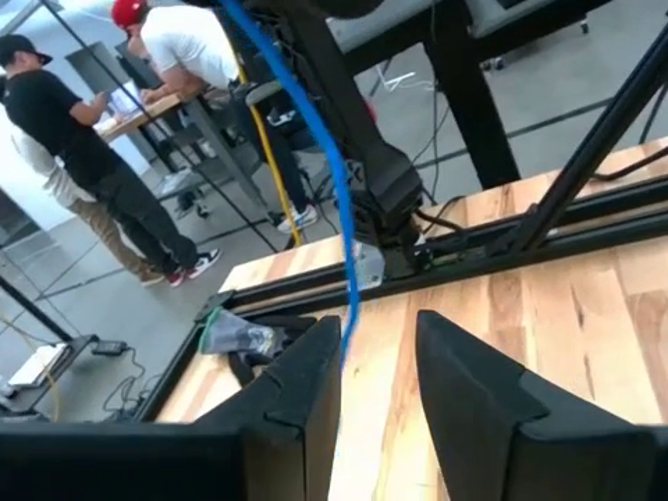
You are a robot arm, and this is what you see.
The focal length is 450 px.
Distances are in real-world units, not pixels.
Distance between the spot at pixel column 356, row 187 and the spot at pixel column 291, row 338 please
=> Roughly 22.9 centimeters.
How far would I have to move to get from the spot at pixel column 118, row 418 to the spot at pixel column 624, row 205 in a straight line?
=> Roughly 226.3 centimeters.
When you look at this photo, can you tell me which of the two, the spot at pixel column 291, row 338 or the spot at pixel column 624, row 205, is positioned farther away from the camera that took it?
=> The spot at pixel column 291, row 338.
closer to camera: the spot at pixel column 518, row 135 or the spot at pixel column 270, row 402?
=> The spot at pixel column 270, row 402.
